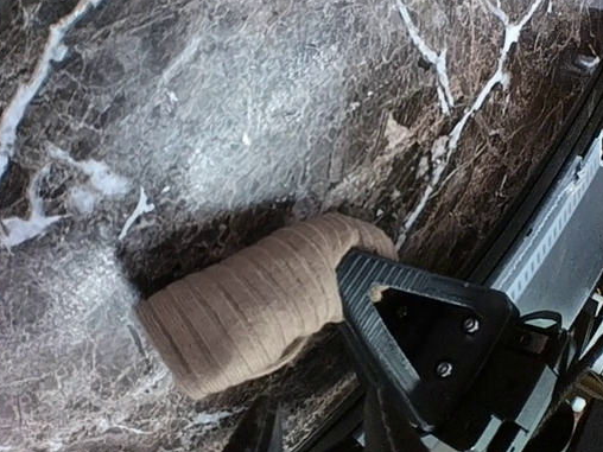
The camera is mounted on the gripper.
Robot, is the tan-brown fabric sock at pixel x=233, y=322 under 8 cm from your finger tips?
yep
